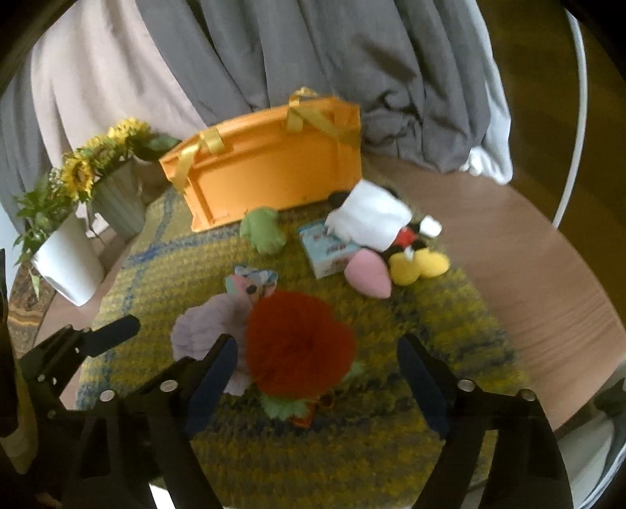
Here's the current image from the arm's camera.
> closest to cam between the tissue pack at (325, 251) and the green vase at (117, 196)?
tissue pack
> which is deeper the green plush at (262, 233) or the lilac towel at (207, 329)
green plush
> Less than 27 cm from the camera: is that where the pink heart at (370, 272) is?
yes
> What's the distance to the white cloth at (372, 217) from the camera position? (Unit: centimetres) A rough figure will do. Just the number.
24
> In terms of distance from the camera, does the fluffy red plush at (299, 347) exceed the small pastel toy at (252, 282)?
no
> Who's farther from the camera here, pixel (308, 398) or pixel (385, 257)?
pixel (385, 257)
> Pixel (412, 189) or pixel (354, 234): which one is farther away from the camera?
pixel (412, 189)
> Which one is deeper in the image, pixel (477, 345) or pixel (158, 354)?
pixel (158, 354)
